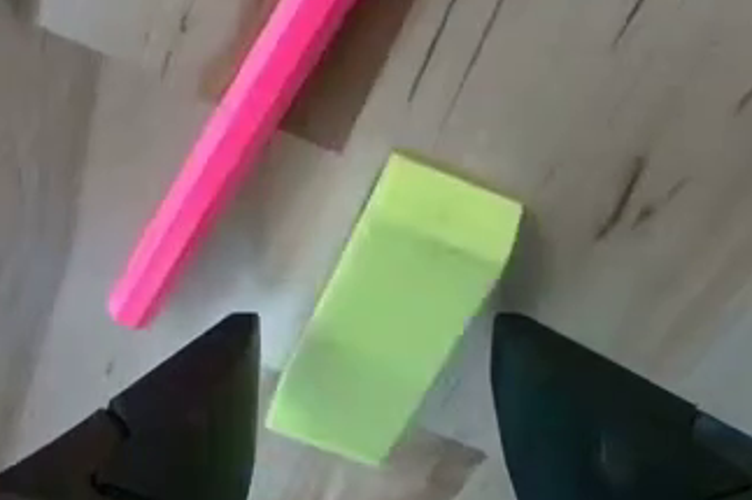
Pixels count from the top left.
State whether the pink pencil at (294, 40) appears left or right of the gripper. Left
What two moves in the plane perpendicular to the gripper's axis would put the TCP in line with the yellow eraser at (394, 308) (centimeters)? Right 0.1 cm, up 0.7 cm
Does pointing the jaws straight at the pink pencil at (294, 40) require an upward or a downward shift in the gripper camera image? Up
